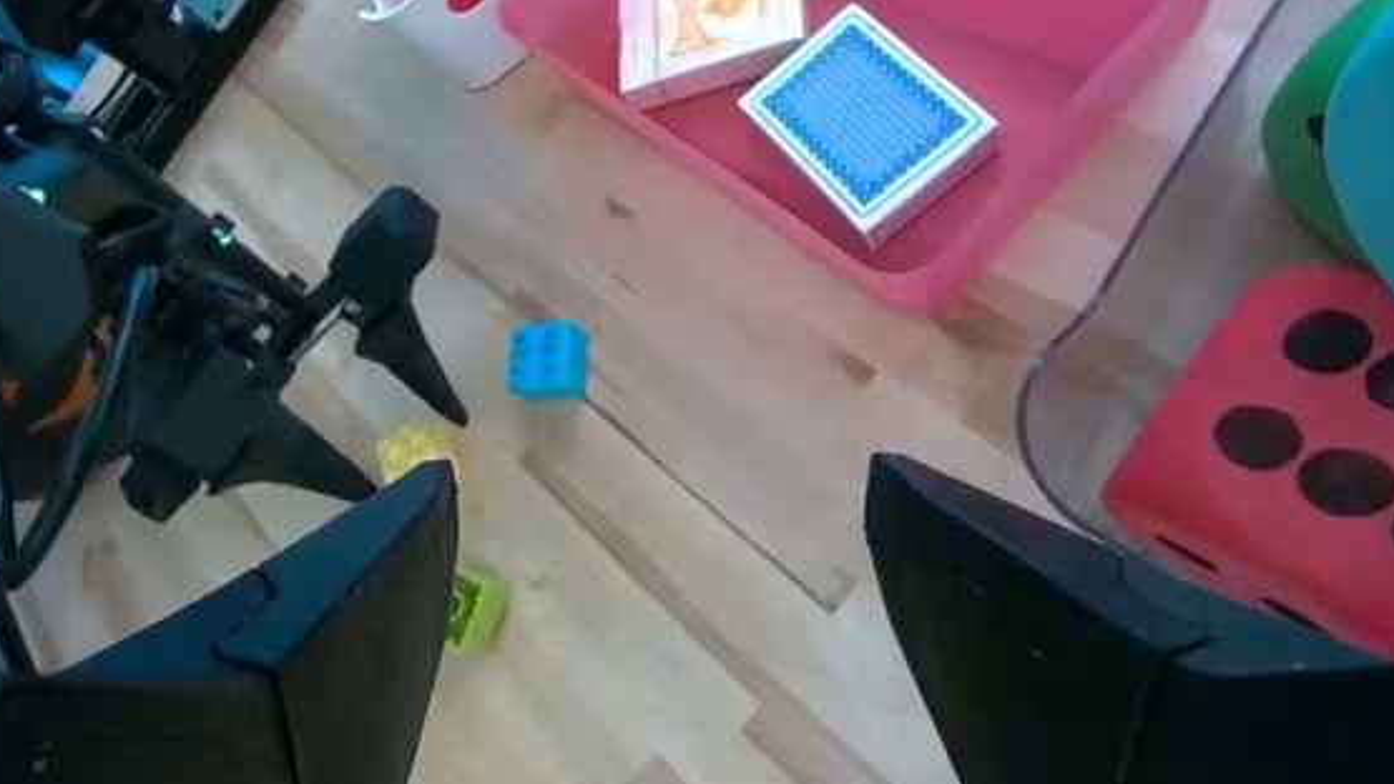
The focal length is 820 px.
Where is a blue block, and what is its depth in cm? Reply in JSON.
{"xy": [546, 343], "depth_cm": 38.3}
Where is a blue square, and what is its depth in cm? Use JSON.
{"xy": [860, 114], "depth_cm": 34.3}
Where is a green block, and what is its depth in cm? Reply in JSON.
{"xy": [480, 591], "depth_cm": 36.8}
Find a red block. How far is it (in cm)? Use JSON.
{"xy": [1254, 491], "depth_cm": 19.8}
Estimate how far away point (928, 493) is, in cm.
9.1
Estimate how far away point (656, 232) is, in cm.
39.8
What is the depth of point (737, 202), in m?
0.381
